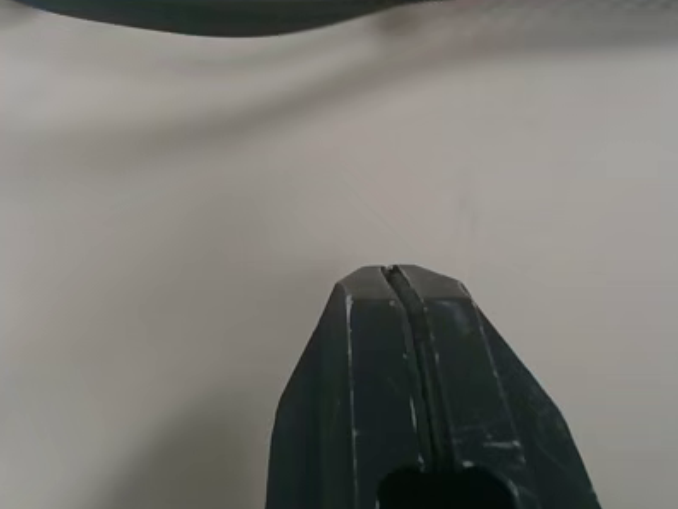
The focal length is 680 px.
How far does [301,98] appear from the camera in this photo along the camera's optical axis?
0.151m

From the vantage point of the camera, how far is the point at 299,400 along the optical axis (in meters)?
0.071

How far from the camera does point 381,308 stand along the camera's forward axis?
7.5 centimetres

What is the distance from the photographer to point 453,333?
0.072 meters

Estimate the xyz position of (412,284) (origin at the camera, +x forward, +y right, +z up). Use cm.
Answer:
(8.3, 0.9, -0.4)

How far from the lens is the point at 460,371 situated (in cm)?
6.8

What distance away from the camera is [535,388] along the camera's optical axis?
6.9 centimetres

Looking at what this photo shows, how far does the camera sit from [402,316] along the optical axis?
7.4cm

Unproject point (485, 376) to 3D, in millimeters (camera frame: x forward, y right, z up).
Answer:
(68, 15, -12)

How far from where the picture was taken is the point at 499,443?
62mm

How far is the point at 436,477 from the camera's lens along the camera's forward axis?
60 mm

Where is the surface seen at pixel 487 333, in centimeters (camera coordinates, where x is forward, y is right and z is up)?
(7.4, 1.6, -0.9)
